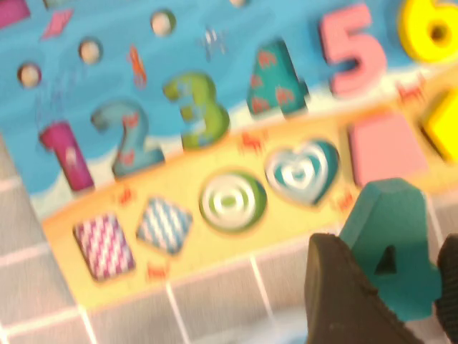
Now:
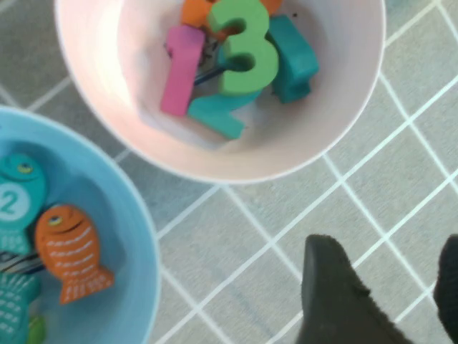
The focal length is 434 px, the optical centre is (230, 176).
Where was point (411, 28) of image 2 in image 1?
out of view
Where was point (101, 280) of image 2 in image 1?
out of view
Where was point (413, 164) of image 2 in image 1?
out of view
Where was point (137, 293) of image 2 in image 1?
out of view
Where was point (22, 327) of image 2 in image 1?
out of view
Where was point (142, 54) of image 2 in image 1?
out of view
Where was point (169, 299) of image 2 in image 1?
out of view
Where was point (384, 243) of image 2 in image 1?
out of view
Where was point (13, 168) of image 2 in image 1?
out of view
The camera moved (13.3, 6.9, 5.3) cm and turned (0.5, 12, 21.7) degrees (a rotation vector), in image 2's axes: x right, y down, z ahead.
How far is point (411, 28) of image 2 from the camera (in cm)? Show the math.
Match in image 1: out of view, so can't triangulate
Estimated depth ≈ 21.7 cm
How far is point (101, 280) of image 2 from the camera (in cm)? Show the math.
Match in image 1: out of view, so can't triangulate
Estimated depth ≈ 18.6 cm
